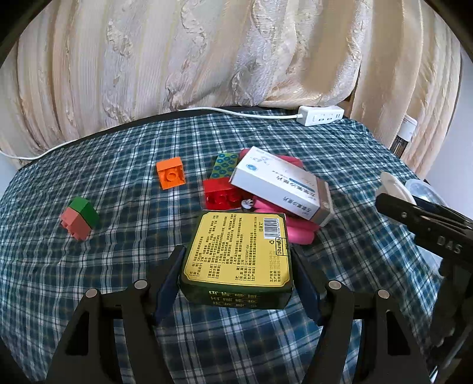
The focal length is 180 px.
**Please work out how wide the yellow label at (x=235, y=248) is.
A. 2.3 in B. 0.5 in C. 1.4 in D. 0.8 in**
A

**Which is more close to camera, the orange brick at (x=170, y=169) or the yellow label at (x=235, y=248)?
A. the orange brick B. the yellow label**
B

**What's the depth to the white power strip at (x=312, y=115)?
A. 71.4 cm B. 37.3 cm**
B

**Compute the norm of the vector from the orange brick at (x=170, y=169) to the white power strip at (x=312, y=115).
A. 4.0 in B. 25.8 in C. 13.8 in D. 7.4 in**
C

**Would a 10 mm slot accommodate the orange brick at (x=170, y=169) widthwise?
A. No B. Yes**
A

